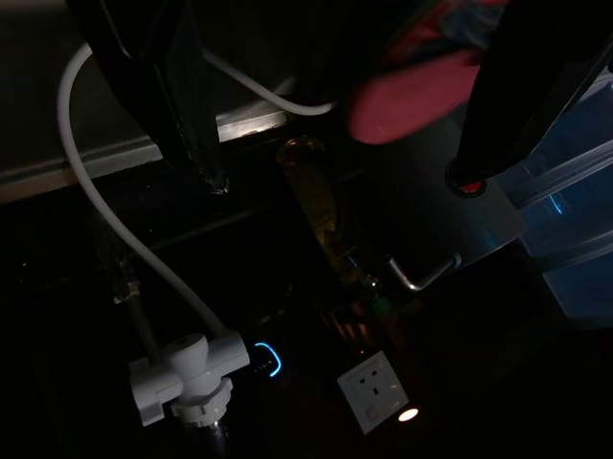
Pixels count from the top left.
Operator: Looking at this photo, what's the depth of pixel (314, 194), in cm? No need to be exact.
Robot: 53 cm
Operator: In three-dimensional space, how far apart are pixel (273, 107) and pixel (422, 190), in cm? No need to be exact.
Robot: 21 cm
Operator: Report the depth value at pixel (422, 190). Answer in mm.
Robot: 414 mm
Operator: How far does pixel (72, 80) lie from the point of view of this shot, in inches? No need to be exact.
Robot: 16 in
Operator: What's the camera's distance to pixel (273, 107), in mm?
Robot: 466 mm
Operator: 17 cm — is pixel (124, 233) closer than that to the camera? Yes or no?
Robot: no
